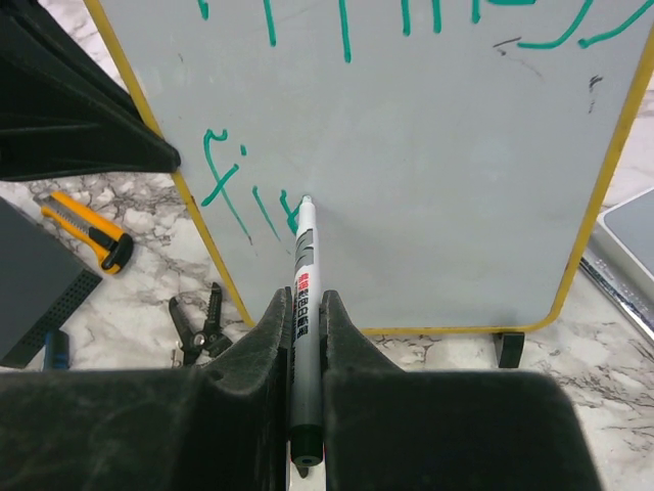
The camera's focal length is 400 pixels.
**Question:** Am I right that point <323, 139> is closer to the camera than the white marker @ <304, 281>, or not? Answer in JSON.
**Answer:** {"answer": false}

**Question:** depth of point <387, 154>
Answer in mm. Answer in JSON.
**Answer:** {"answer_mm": 184}

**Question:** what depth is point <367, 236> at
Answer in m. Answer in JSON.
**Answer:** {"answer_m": 0.222}

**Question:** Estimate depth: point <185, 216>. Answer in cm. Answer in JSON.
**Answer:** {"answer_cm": 38.3}

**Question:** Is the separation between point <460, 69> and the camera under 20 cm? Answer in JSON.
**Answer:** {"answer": true}

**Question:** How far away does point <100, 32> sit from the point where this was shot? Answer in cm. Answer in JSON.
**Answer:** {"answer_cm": 15.7}

